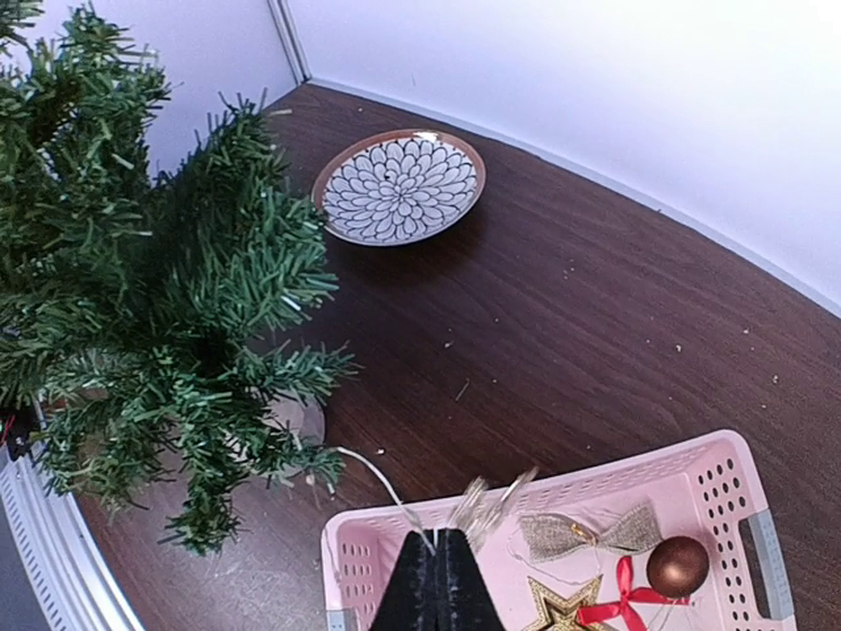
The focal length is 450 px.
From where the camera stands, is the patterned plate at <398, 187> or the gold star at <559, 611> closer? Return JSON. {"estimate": "gold star"}
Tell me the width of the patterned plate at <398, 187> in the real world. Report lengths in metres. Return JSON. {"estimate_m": 0.193}
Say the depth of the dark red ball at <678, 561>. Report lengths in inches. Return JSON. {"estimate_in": 9.8}
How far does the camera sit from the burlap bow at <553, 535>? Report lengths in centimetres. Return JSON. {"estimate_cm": 30.6}
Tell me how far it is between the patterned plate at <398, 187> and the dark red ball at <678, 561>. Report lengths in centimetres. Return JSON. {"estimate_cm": 48.9}
